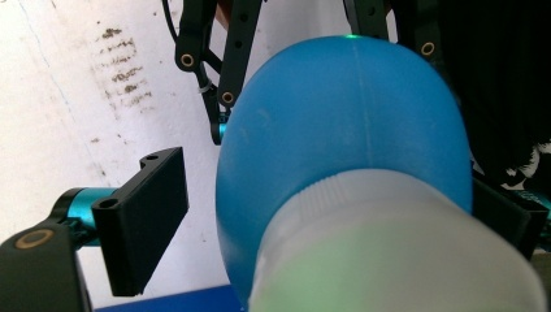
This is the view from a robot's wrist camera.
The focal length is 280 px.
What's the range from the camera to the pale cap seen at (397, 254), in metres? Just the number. 0.049
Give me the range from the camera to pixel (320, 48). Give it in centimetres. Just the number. 7.8
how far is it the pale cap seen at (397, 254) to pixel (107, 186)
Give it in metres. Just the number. 0.285
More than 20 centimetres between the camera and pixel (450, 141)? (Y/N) N.
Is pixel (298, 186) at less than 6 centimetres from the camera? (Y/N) N.
